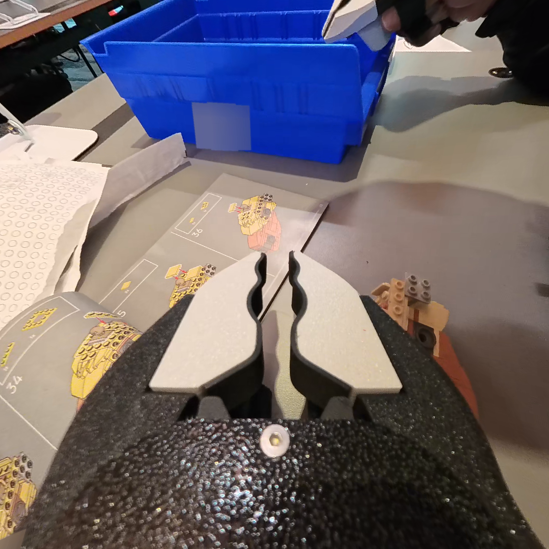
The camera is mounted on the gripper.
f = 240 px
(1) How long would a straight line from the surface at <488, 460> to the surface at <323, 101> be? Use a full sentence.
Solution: distance from the surface at <488, 460> to the surface at <323, 101> is roughly 24.8 cm
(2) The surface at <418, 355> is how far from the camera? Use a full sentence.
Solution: The camera sees the surface at <418, 355> at a depth of 7.1 cm.
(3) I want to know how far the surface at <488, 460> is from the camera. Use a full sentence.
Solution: The surface at <488, 460> is at a depth of 4.9 cm.
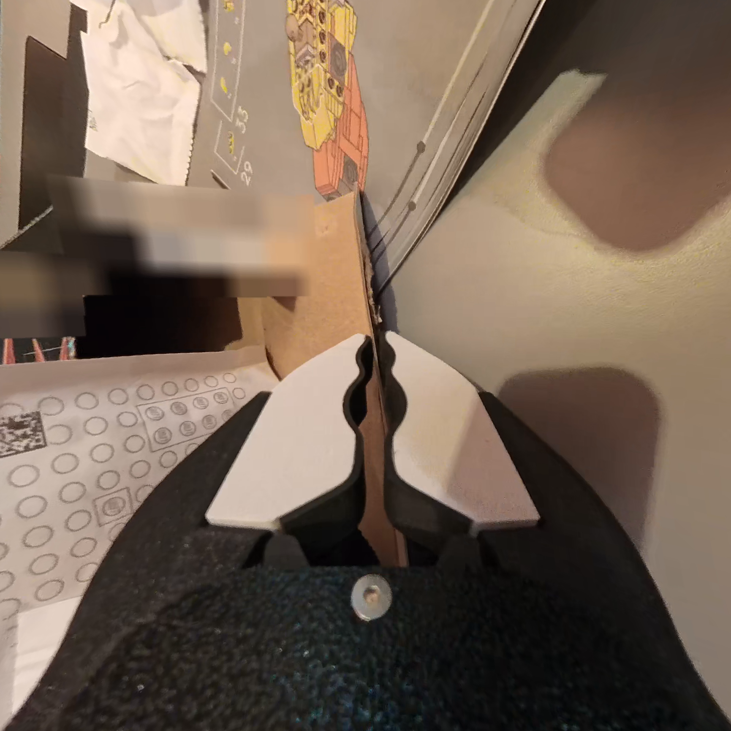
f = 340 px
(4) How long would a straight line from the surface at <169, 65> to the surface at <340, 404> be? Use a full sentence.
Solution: distance from the surface at <169, 65> to the surface at <340, 404> is roughly 21.8 cm
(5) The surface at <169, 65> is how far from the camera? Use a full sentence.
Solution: The camera sees the surface at <169, 65> at a depth of 18.5 cm.
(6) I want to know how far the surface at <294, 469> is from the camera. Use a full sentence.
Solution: The surface at <294, 469> is at a depth of 7.3 cm.
